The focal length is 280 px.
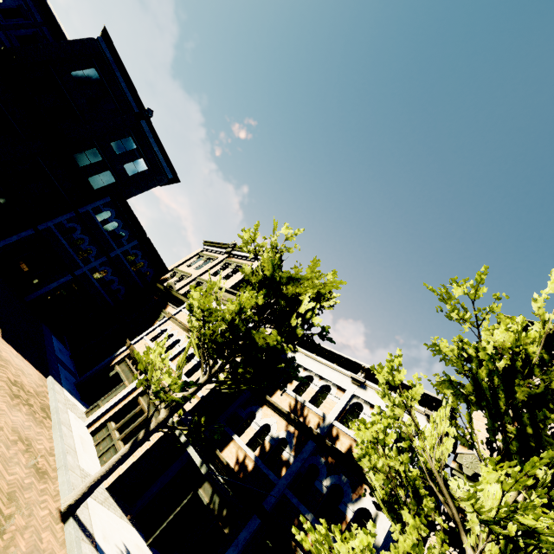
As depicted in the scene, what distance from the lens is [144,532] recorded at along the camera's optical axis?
9703mm

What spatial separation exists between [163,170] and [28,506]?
25.2m

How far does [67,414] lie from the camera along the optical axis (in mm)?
11438

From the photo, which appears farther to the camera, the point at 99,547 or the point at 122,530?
the point at 122,530

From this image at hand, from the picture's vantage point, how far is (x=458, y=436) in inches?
237

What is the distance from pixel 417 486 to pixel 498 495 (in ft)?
6.88

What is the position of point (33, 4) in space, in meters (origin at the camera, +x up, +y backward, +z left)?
(20.92, -21.28, 18.72)

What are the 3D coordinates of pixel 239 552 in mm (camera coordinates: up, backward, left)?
(-8141, -8180, 1112)

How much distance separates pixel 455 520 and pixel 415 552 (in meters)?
1.37

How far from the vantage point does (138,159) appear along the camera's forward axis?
24375mm

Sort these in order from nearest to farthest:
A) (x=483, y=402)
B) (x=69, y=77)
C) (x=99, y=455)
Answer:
1. (x=483, y=402)
2. (x=99, y=455)
3. (x=69, y=77)

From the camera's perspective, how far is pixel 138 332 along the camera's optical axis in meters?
19.4

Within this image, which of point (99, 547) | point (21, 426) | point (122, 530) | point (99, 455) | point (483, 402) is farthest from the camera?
point (99, 455)

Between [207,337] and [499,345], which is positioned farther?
[207,337]

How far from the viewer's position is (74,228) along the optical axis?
71.1 feet

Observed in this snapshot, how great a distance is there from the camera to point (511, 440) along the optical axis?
502 cm

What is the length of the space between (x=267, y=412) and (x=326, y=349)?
391 centimetres

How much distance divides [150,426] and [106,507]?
11.3ft

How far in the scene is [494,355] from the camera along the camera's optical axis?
5.56 meters

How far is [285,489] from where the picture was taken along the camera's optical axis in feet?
30.1

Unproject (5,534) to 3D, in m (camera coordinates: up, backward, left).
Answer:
(-4.74, -5.10, 5.00)

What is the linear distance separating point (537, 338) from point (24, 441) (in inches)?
502

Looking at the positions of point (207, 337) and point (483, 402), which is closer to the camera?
point (483, 402)
